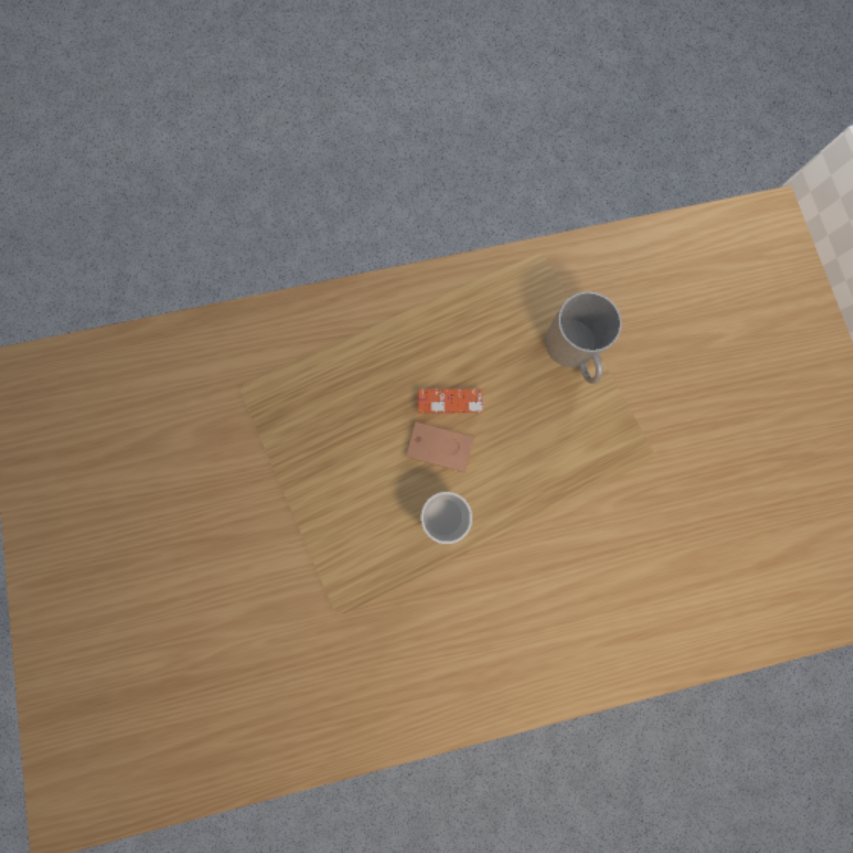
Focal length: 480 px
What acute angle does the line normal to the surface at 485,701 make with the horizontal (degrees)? 90
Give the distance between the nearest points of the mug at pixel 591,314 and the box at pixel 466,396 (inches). 4.7
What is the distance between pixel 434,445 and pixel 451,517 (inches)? 4.2
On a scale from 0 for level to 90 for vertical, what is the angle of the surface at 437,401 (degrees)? 0
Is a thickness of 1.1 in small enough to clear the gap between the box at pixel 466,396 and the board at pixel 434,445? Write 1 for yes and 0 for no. 0
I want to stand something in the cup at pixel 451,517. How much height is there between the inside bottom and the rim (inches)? 2.3
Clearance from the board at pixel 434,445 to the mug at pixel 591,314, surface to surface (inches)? 6.8
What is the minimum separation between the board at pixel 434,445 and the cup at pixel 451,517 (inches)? 1.6
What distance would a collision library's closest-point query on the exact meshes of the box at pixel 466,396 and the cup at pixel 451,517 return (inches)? 4.8
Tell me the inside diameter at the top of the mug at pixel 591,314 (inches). 3.2
